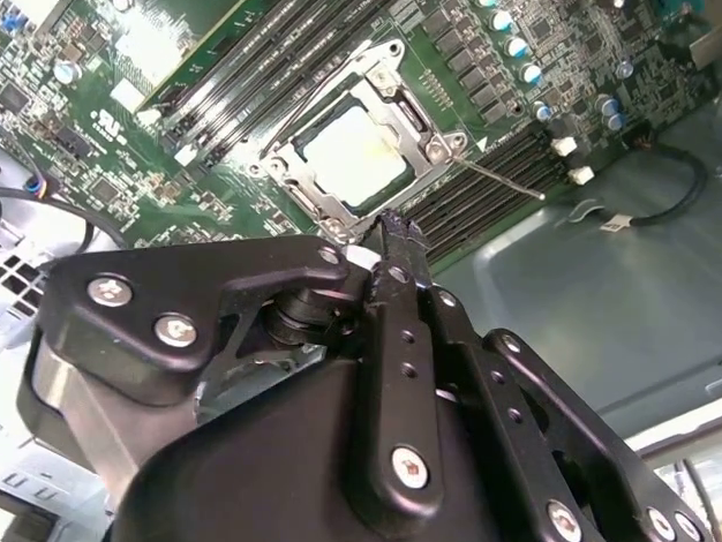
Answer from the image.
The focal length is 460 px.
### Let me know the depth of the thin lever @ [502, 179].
about 24.9 centimeters

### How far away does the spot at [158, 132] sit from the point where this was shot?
about 23.5 centimeters

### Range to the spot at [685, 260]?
about 18.3 centimeters

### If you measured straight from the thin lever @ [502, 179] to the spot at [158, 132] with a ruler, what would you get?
about 18.3 centimeters

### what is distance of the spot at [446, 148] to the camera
about 23.7 centimeters

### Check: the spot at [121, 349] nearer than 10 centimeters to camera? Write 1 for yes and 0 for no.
1

